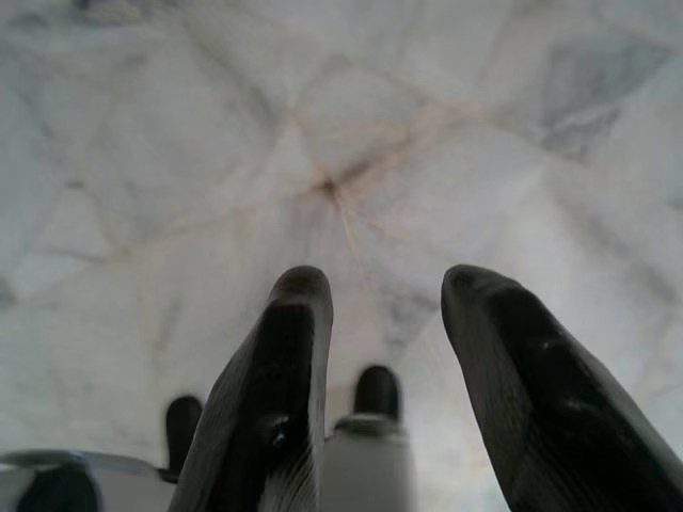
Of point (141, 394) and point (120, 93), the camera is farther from point (120, 93).
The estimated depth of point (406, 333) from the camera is 65 centimetres.
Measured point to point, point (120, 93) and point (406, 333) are 71 centimetres apart.
